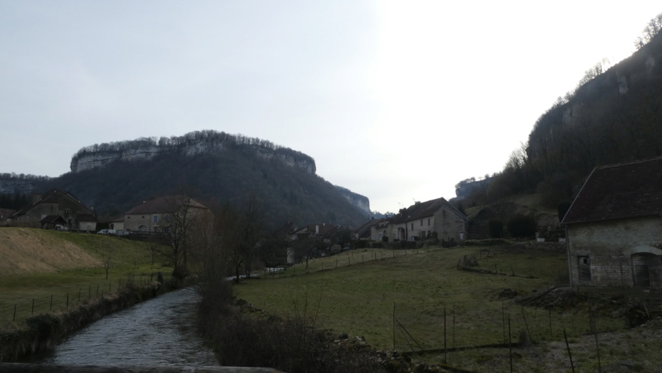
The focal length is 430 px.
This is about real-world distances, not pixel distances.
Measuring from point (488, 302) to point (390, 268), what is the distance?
19.3 metres

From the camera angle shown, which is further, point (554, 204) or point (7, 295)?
point (554, 204)

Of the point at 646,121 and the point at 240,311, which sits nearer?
the point at 240,311

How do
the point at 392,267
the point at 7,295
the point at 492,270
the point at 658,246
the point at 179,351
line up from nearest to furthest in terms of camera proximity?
the point at 179,351 → the point at 658,246 → the point at 7,295 → the point at 492,270 → the point at 392,267

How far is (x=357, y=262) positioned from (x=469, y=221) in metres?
23.9

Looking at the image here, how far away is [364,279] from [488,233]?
2499 cm

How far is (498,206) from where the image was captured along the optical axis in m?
64.9

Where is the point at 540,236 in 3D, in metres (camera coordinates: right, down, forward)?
(20.83, 5.01, 42.94)

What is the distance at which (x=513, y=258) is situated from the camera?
1502 inches

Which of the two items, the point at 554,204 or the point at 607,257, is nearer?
the point at 607,257

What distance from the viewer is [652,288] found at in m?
20.9

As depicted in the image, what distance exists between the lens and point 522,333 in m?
14.0

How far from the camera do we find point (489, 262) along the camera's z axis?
124 feet

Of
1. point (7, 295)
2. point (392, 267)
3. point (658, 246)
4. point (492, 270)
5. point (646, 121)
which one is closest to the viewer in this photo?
point (658, 246)

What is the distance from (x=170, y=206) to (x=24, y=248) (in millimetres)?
15229

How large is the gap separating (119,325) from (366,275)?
862 inches

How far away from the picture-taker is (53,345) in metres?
18.9

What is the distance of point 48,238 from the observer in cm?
4781

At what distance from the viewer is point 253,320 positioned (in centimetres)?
1800

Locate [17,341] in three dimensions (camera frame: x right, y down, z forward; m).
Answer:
(-12.03, 5.93, 16.61)

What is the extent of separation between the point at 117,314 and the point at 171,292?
1321cm

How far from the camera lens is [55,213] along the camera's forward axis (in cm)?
7469

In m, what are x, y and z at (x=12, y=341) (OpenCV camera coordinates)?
(-11.95, 5.80, 16.23)
